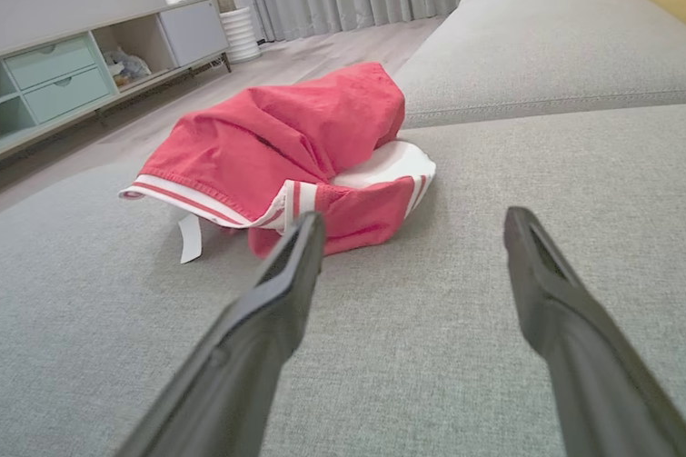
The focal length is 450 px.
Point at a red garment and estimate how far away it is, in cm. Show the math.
Location: (264, 157)
Opposite edges: (160, 198), (412, 144)
Apparent span = sqrt((412 - 160)**2 + (198 - 144)**2) = 258 px
True span ~ 18.5 cm
Depth = focal length * true span / apparent span = 450 * 18.5 / 258 = 32.3 cm
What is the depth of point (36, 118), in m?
1.90
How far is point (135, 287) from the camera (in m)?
0.31
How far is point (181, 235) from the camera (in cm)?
35.3
